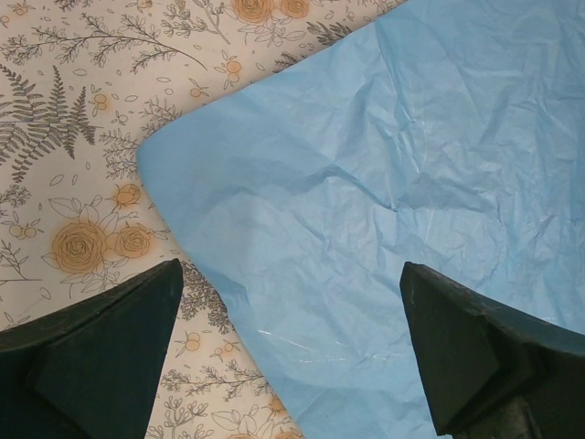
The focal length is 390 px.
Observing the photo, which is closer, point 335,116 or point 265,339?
point 265,339

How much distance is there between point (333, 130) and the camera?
1.166 feet

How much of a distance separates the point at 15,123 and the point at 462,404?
36.2 cm

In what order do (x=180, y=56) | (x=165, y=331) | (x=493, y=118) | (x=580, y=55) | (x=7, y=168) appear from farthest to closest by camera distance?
(x=580, y=55) → (x=493, y=118) → (x=180, y=56) → (x=7, y=168) → (x=165, y=331)

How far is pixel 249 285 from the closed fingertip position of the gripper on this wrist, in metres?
0.18

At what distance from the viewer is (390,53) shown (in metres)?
0.37

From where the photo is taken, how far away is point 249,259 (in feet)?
1.06

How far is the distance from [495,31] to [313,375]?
0.40 meters

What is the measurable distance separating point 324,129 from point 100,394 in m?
0.30

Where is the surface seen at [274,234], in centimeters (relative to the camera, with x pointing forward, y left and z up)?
(33.0, 1.5, -1.3)

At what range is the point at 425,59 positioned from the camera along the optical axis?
0.39m

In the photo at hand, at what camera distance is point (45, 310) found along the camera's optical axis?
306 mm

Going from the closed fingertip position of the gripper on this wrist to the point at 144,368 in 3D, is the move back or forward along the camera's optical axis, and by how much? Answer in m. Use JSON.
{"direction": "back", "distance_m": 0.034}

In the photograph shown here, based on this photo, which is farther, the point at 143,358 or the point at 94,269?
the point at 94,269

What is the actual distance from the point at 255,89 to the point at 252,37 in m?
0.06

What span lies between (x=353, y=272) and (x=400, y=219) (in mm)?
67

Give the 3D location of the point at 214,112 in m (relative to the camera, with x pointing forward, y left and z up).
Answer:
(0.329, 0.065, 0.089)

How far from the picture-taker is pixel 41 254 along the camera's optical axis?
0.31 m

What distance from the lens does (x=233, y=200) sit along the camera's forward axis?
0.32 metres

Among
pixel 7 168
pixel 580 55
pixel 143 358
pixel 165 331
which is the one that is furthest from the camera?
pixel 580 55

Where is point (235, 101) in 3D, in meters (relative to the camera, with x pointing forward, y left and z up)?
(0.336, 0.049, 0.101)

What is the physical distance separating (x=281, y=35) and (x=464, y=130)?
204mm

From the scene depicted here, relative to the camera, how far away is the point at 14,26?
319 mm

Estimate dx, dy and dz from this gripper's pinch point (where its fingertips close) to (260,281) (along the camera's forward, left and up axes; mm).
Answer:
(179, 27, -31)

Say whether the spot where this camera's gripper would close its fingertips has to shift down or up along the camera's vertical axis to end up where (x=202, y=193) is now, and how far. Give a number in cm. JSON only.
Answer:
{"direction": "up", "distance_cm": 4.1}

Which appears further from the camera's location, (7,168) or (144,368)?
(7,168)

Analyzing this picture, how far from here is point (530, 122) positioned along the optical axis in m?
0.41
